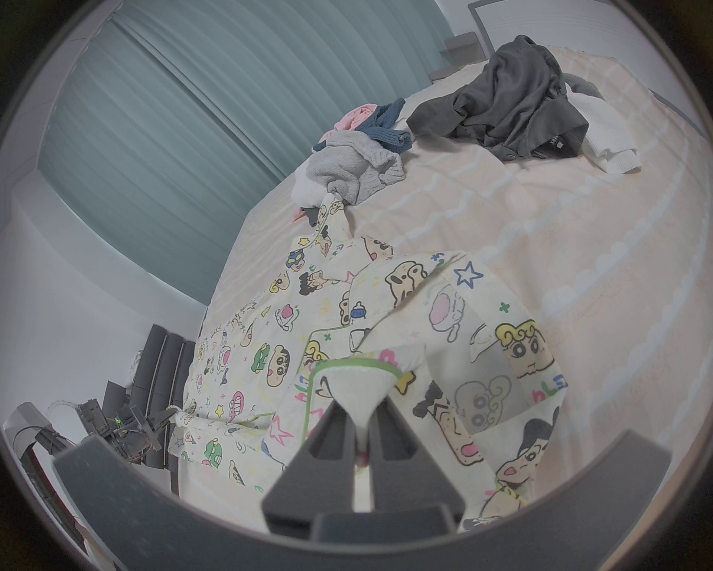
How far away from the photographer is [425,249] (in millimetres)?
205

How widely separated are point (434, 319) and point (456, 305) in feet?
0.08

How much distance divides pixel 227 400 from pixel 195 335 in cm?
207.5

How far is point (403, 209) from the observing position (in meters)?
0.27

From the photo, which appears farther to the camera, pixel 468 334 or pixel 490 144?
pixel 490 144

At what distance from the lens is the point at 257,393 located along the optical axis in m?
0.22

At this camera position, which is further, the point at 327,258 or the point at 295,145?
the point at 295,145

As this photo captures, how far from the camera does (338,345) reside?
0.641ft

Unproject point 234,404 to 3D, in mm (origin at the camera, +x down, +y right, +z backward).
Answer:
(185, -190, -240)

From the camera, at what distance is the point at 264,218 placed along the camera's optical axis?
74.0 cm

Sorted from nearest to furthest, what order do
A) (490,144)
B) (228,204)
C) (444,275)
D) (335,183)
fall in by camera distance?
(444,275) < (490,144) < (335,183) < (228,204)

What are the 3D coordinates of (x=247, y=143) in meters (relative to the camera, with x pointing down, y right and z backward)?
(-0.941, -0.722, -0.985)

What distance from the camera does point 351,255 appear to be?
231 millimetres

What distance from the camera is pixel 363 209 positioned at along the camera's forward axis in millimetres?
329

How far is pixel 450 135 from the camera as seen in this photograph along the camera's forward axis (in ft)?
0.92

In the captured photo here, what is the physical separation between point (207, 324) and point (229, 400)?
0.40 m

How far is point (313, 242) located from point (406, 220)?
6.87 inches

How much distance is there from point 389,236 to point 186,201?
173.8 centimetres

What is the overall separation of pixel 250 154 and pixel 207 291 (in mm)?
1507

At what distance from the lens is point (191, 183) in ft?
3.43

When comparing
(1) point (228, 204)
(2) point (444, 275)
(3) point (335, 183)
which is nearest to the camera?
(2) point (444, 275)

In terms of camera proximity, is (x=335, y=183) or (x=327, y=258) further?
(x=335, y=183)

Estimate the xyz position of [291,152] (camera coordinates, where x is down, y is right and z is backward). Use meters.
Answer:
(-0.913, -0.444, -1.119)
